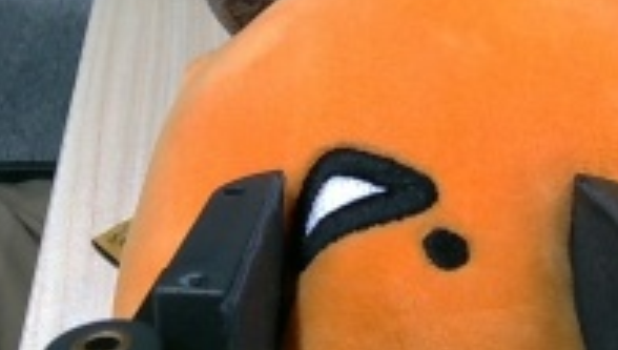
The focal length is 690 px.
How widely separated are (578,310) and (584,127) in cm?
2.6

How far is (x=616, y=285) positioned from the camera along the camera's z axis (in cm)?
7.8

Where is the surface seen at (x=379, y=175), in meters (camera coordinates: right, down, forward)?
(0.010, 0.000, 0.096)

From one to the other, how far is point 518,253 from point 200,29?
0.202 metres

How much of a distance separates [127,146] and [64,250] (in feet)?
0.138

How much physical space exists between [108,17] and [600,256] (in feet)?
0.761

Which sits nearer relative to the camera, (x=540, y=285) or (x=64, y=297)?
(x=540, y=285)

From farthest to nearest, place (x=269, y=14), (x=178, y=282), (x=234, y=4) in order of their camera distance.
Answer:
(x=234, y=4) > (x=269, y=14) > (x=178, y=282)

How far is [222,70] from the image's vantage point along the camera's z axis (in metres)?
0.120

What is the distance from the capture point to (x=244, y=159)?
0.106m

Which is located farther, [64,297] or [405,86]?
[64,297]

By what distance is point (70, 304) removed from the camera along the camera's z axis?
0.190 m

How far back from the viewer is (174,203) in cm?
11.0

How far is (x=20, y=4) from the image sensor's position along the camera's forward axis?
135.8 cm

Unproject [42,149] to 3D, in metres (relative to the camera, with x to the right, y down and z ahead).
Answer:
(-0.422, -0.040, 1.124)

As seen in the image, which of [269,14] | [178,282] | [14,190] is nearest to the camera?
[178,282]

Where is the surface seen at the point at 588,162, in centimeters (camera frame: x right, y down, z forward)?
(3.9, -0.2, 9.3)

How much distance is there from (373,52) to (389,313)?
0.039m

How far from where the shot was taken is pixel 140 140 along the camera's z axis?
0.230 m

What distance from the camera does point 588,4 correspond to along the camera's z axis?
0.327 feet

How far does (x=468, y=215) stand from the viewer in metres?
0.093

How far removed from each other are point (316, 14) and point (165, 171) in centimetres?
3.7

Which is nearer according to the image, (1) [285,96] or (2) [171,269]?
(2) [171,269]
